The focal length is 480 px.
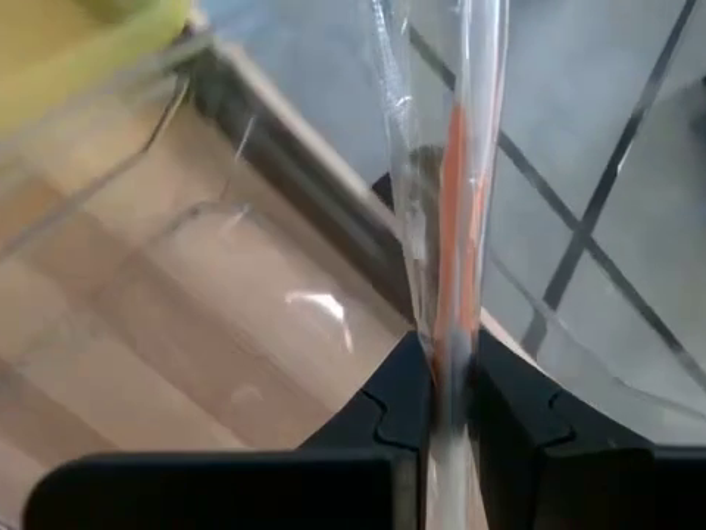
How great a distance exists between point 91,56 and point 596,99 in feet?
6.69

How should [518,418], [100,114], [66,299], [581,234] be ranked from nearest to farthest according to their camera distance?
1. [518,418]
2. [66,299]
3. [100,114]
4. [581,234]

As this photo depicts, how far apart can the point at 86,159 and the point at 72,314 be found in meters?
0.06

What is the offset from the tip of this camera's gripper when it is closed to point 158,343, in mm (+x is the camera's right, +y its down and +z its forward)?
(-98, 12, 88)

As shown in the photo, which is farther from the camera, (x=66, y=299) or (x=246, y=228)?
(x=246, y=228)

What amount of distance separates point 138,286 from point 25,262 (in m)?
0.04

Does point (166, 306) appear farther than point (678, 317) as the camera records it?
No

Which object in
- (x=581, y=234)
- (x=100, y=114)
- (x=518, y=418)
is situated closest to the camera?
(x=518, y=418)

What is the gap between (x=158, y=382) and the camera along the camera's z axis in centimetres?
19.1

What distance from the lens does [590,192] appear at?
5.356ft

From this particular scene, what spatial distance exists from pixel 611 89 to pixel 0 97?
7.298 ft

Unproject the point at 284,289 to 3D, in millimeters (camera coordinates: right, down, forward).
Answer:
(-30, 11, 221)

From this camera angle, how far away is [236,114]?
0.731 feet

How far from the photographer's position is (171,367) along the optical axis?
194mm

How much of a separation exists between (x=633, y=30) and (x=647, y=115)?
47.4cm

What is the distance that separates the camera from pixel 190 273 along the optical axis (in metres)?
0.21

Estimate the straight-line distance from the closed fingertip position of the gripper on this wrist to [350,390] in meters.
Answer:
0.12

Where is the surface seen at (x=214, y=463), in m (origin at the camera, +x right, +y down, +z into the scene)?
(-0.010, 0.014, 0.036)

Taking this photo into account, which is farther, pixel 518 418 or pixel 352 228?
pixel 352 228

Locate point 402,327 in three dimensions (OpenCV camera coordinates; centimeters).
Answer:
(2.6, 3.2, 24.4)

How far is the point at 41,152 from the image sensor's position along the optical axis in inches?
7.84

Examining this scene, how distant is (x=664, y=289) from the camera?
5.662 ft

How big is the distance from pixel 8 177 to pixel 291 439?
147 mm

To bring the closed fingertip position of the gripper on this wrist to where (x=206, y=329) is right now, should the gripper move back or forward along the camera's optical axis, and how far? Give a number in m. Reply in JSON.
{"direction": "forward", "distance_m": 0.097}

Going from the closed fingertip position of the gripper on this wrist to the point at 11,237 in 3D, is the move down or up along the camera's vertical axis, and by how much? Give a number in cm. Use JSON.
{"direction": "up", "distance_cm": 2.8}

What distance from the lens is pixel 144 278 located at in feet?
0.66

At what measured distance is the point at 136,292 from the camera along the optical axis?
0.20m
